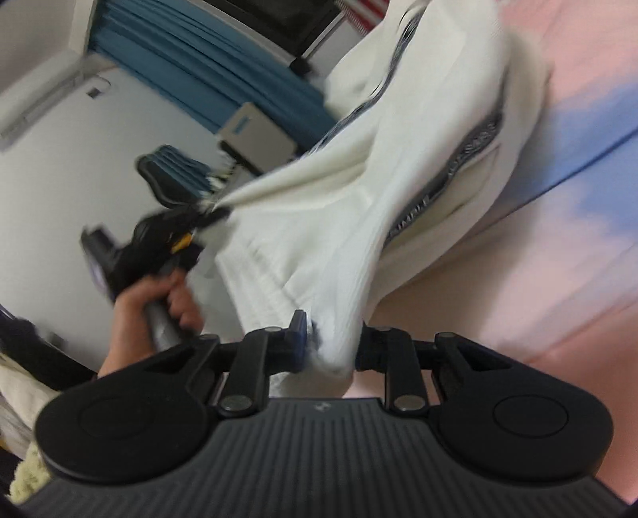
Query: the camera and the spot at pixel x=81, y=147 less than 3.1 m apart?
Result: yes
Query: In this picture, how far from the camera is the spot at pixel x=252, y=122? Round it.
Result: 1.4 m
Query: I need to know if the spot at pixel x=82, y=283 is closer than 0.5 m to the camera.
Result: no
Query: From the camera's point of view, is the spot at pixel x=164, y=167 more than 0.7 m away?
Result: yes
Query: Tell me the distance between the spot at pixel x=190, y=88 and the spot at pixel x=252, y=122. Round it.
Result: 0.9 m
